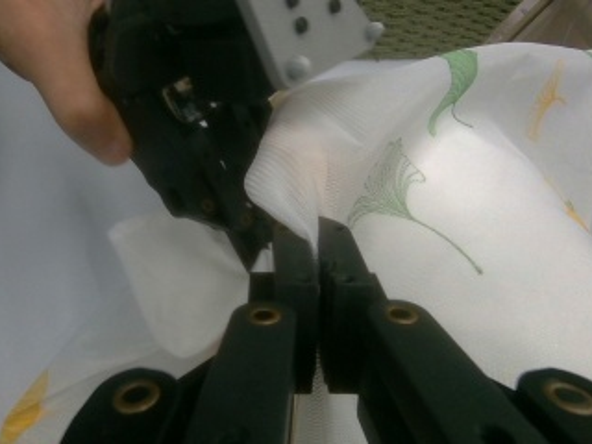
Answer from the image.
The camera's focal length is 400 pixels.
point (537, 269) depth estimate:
0.199 metres
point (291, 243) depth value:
0.100 metres
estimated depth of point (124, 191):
0.256 metres
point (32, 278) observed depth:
0.215 metres
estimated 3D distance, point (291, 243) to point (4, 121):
0.245 metres
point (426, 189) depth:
0.194 metres
